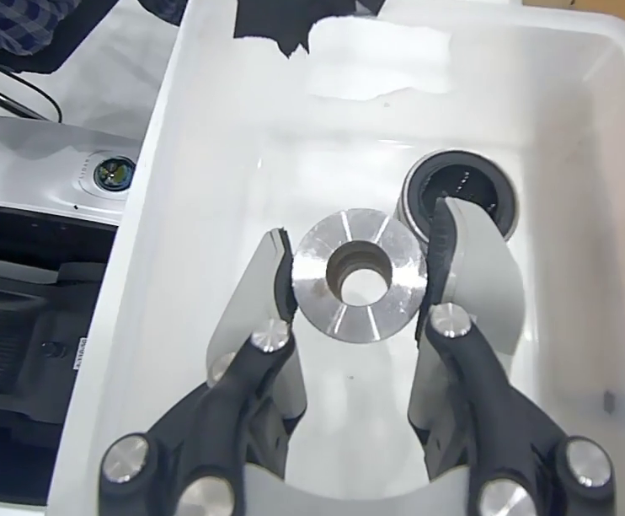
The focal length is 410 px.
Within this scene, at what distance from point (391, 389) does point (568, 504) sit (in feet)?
0.514

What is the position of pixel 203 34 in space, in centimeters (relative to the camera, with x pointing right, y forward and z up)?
(-4.8, 17.1, 9.5)

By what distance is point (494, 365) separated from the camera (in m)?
0.078

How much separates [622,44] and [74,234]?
583mm

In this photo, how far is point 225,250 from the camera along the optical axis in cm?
23.7

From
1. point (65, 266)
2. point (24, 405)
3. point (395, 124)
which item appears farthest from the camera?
point (65, 266)

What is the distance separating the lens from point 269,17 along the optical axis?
6.86 inches

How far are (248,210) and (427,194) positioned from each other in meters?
0.114

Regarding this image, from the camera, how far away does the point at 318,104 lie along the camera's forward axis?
228mm

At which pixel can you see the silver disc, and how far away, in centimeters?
(388,303), 10.8 centimeters

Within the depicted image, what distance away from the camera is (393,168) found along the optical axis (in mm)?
245

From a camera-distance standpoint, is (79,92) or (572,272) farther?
(79,92)

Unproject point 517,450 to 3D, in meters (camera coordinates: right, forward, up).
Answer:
(0.033, 0.063, -0.032)

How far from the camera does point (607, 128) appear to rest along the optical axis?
0.513 feet

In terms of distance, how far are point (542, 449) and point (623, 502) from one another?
121 millimetres

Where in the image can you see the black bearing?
(462, 190)

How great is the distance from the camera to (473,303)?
0.314 feet

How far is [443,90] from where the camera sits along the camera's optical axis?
20.1 cm

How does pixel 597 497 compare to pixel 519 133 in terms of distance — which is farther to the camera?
pixel 519 133
